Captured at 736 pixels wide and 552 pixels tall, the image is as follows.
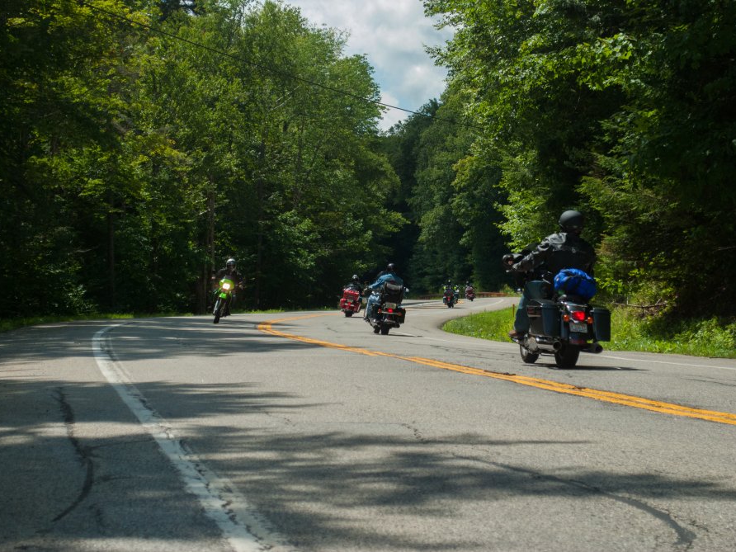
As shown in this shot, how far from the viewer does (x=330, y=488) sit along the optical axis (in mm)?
4664

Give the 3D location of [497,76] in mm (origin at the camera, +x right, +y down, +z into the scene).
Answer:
(3304, -5109, 22550)

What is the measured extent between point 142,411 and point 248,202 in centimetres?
4661

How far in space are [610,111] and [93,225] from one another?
26.5 m

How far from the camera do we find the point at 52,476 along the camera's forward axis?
16.4 feet

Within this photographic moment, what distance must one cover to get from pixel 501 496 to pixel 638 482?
0.84 m

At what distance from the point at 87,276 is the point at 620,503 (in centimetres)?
4005

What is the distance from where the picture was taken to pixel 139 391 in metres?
8.79

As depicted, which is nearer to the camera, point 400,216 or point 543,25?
point 543,25

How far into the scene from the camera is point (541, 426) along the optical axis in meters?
6.56

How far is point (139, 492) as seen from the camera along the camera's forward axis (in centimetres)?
461

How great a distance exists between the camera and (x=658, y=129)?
15.7 metres

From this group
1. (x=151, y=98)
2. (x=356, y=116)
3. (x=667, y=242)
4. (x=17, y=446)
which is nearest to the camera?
(x=17, y=446)

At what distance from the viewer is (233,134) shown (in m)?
51.7

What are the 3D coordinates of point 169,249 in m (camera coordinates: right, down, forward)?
(-10.16, -1.35, 45.12)

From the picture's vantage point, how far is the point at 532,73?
21.4m

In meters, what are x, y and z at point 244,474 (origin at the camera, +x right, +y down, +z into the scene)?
(-0.70, 1.12, 5.00)

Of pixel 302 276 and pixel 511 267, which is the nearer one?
pixel 511 267

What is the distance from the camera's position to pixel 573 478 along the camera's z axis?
490 centimetres

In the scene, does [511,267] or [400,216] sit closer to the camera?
[511,267]

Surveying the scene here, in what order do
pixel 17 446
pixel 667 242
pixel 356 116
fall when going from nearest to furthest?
pixel 17 446 → pixel 667 242 → pixel 356 116

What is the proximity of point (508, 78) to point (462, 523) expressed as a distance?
63.7 ft

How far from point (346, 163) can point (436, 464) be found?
6121 centimetres
